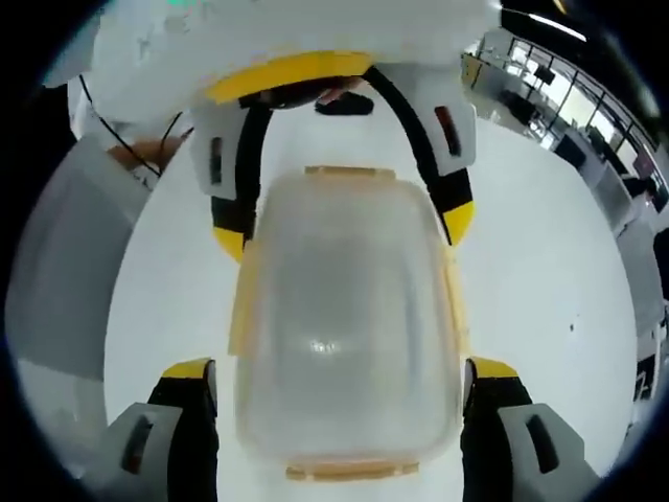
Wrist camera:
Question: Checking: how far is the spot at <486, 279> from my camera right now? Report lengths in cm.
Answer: Depth: 19.1 centimetres.

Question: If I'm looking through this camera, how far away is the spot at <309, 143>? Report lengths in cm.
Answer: 27.4 centimetres or so.

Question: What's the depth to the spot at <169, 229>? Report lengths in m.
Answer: I'd say 0.206 metres.

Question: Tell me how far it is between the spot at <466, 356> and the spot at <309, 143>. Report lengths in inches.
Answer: It comes to 12.1 inches.

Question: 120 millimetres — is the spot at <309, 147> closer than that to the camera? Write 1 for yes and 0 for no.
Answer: 0

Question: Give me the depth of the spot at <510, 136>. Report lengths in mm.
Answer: 373 millimetres from the camera.

